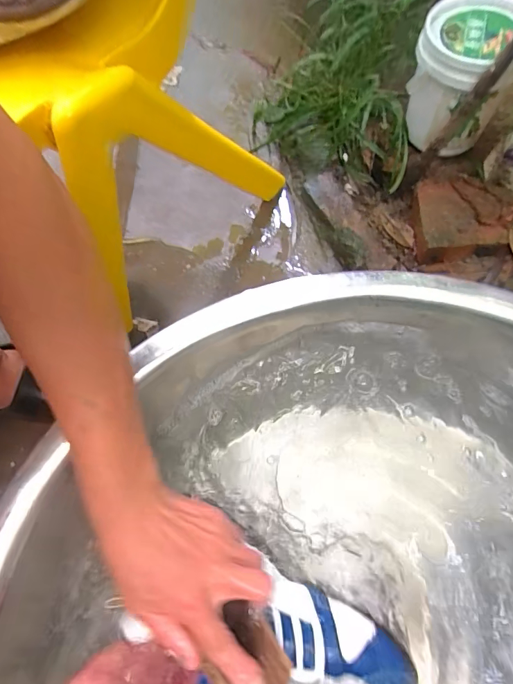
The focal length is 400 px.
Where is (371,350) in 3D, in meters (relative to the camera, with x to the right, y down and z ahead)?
(0.120, 0.010, 0.407)

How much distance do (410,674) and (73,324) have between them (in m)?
0.391

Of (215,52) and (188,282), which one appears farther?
(215,52)

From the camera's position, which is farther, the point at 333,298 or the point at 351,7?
the point at 351,7

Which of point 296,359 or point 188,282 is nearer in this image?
point 296,359

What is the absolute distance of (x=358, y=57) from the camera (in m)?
0.588

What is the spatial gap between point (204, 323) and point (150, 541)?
0.181 m

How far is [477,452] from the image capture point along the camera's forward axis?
0.378 metres

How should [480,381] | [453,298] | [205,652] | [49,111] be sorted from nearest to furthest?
[205,652] < [49,111] < [453,298] < [480,381]

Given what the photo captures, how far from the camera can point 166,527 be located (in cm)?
27.5

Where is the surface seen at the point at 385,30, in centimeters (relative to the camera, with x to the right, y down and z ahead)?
(18.1, -43.1, 58.5)

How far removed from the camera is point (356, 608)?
13.16 inches

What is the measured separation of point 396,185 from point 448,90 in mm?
112

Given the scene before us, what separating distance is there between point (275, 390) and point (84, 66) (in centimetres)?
32.1

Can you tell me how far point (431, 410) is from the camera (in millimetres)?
410

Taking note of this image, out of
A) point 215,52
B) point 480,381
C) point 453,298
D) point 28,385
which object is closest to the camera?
point 453,298

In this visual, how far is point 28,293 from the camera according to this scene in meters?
0.218

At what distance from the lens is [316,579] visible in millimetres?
344

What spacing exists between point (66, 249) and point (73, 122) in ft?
0.493

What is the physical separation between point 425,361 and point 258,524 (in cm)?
23.8

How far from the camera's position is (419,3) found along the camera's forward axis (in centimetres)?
61.4

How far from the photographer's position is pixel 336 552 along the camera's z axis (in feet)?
1.161

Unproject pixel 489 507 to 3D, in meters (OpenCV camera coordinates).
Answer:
(0.221, 0.157, 0.360)
